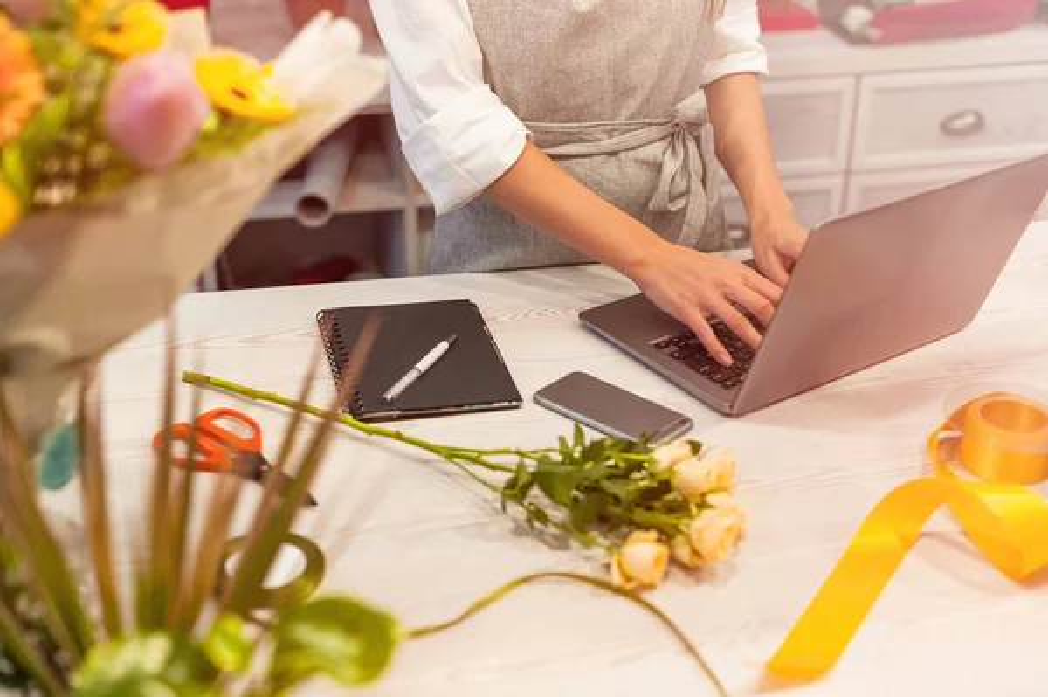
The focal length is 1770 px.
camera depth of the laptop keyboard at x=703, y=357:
1676mm
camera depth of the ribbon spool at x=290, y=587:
1120mm
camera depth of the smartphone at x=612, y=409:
1590mm
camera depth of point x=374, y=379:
1613mm
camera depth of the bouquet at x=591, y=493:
1404mm
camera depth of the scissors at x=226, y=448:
1402mm
